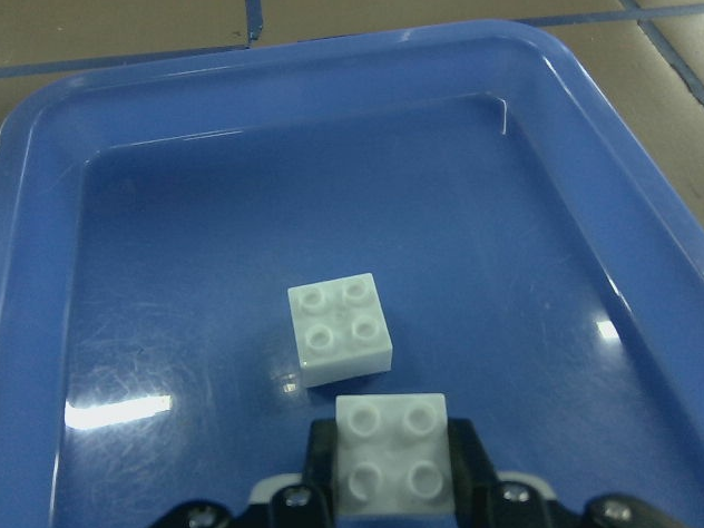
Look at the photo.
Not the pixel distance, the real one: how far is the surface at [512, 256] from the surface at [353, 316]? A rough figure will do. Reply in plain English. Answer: Straight line: 8cm.
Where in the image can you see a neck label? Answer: I can't find the neck label in this picture.
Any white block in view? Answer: Yes
